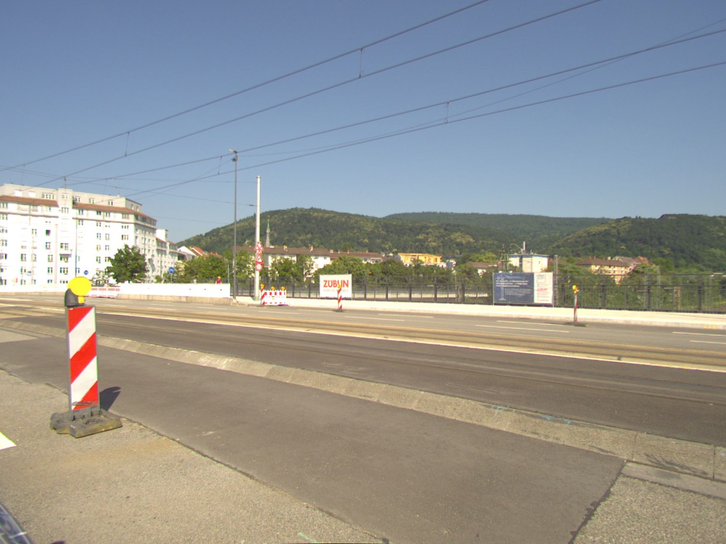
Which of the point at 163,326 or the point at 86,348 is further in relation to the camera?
the point at 163,326

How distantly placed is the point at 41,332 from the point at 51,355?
14.1 ft

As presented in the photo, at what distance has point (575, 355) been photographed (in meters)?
7.81

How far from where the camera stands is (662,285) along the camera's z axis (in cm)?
2285

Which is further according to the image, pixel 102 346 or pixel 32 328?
pixel 32 328

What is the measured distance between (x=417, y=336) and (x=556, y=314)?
13.6 meters

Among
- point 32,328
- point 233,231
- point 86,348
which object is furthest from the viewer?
point 233,231

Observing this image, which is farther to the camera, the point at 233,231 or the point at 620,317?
the point at 233,231

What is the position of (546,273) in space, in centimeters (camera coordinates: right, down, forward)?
(1030, 9, 2608)

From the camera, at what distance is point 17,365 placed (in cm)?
760

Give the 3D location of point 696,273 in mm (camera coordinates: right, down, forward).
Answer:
(15681, 65, 22188)

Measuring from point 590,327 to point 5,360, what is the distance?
17.3 m

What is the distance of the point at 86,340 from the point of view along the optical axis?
33.7 feet

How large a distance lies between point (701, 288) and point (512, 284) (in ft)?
28.8

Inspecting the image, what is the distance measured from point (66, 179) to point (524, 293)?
26.9 metres

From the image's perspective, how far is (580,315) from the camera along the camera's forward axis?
69.5 feet

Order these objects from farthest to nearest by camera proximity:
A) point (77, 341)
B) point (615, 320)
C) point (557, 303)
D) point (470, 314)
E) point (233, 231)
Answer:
point (233, 231) > point (557, 303) > point (470, 314) > point (615, 320) > point (77, 341)

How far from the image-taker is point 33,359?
322 inches

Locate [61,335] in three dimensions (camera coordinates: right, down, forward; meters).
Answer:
(-7.79, 1.58, 11.30)

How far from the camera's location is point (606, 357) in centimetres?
774

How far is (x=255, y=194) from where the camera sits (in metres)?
35.1

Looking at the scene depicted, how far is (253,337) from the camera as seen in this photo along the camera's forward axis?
33.5ft

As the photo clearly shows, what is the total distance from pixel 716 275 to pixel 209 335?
22925 millimetres
